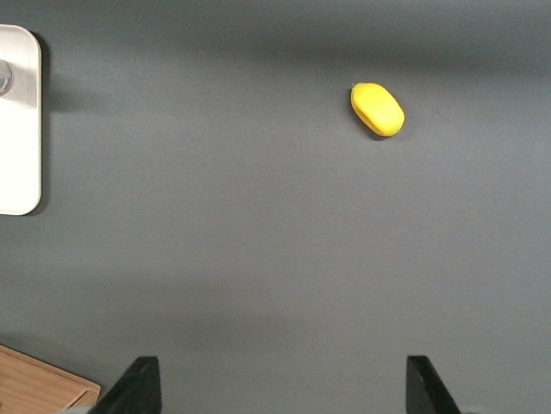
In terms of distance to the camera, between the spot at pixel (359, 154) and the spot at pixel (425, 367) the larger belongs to the spot at pixel (359, 154).
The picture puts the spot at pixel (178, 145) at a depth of 57.9 centimetres.
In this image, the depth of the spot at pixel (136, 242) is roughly 60.1 centimetres.
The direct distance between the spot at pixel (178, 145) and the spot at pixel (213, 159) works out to 4.8 centimetres.
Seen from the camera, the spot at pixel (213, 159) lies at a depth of 58.0 centimetres.
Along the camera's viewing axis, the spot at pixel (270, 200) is 58.6 centimetres out.
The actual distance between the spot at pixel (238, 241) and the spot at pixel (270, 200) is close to 7.2 centimetres.
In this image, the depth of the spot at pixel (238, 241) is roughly 59.6 centimetres.
